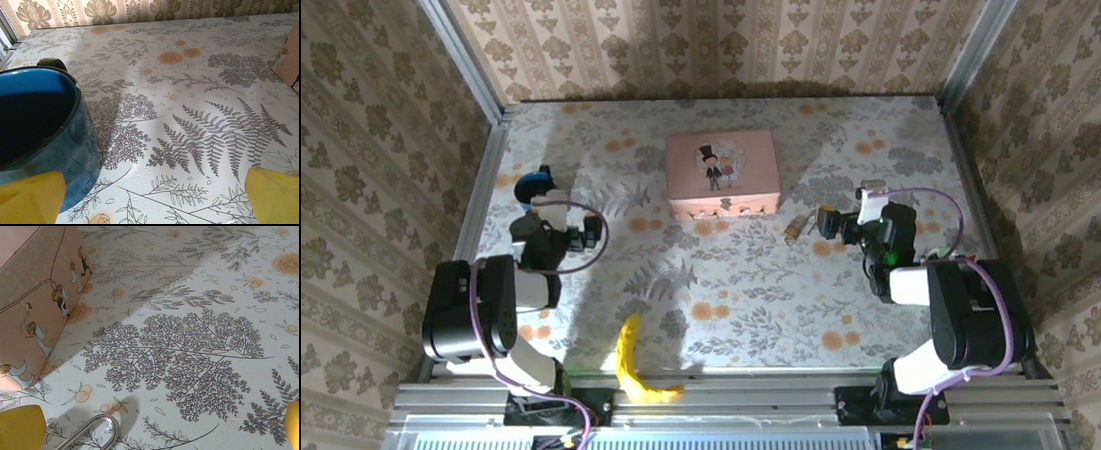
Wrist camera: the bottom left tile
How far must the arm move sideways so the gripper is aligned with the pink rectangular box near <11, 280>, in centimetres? 11.0 cm to the left
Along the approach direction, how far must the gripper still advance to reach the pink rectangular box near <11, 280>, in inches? 4.1 in
